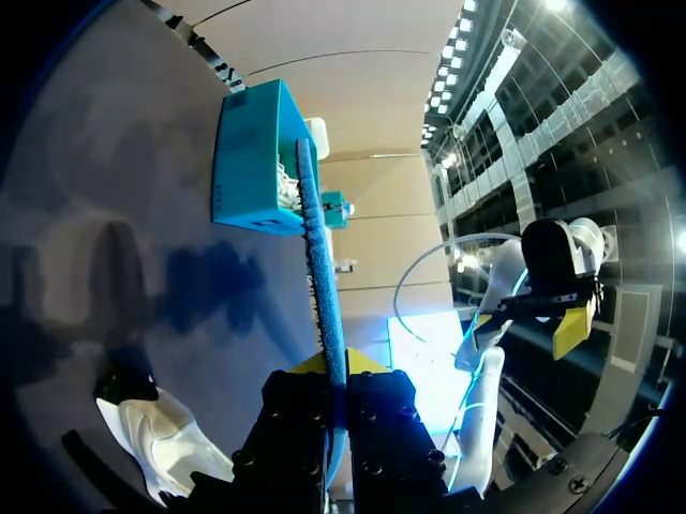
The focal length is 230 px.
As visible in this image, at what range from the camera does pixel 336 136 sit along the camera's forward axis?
2324mm

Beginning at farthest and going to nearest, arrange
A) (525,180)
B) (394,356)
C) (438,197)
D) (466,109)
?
(438,197)
(466,109)
(525,180)
(394,356)

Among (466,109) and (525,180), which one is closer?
(525,180)

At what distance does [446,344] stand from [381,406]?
1.837 m

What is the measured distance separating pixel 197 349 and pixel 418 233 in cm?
232.1

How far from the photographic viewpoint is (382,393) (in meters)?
0.074

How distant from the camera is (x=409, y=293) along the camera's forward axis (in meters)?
2.160

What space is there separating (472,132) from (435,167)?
2.068 m

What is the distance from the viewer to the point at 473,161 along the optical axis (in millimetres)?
5384

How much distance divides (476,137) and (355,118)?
17.008ft

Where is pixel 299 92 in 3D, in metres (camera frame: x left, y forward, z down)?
(0.388, 1.660, -1.584)

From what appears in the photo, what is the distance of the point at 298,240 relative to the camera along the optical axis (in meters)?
0.928

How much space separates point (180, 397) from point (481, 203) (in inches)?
278.55

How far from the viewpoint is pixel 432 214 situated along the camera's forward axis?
233.6 cm

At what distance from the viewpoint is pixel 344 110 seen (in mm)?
1934

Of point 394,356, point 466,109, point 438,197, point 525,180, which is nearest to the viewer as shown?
point 394,356

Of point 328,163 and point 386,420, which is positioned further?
point 328,163

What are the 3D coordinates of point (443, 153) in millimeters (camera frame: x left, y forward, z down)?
(-3482, 6547, -3703)

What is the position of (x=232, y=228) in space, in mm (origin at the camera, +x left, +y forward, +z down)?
(231, 439, -71)

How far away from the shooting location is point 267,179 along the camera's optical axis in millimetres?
347

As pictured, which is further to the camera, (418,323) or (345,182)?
(345,182)

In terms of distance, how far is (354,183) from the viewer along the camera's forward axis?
2553 mm

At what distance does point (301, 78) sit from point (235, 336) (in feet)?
6.835
